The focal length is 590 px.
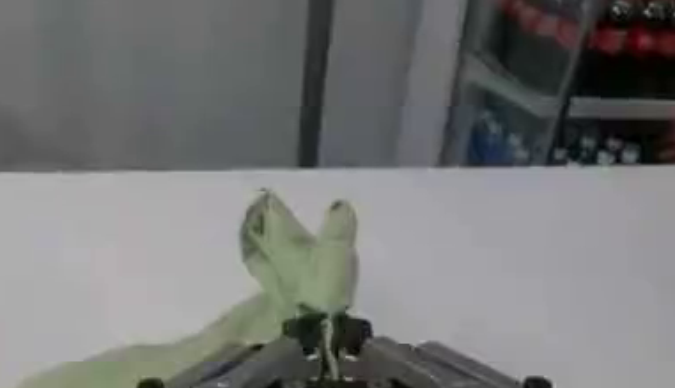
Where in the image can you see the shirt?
(298, 257)

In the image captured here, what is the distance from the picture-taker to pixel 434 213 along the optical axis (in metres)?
0.595

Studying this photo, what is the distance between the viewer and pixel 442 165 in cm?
156.0

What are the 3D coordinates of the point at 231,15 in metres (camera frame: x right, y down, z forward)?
(-0.287, -0.481, 1.545)

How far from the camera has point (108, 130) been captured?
63.06 inches

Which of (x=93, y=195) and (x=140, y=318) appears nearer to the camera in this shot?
(x=140, y=318)

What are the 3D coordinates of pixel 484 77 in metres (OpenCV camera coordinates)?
(0.334, -0.269, 1.367)

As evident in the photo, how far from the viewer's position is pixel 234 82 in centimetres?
163.8

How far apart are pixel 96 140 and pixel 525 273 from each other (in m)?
1.391

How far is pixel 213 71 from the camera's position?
160.6 centimetres

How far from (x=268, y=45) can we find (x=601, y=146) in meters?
0.883

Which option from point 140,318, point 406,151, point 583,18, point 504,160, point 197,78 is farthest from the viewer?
point 406,151

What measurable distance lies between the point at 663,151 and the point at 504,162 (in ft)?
1.550

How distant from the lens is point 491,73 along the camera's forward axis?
134.3 cm

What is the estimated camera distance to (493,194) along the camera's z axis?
0.651 meters

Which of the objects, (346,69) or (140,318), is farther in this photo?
(346,69)

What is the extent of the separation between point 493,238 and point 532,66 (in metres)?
0.738

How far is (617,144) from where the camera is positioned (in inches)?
54.08
